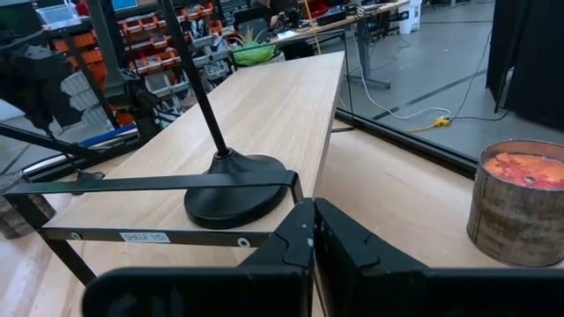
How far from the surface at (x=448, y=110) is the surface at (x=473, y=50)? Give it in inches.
Roughly 67.6 inches.
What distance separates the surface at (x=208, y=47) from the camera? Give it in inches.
Around 85.4 inches.
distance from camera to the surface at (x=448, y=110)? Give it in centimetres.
Roughly 232.3 centimetres.
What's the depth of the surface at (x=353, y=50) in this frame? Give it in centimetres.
381.3 centimetres, roughly.
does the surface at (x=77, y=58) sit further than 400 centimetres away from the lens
no
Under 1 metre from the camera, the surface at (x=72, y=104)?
no
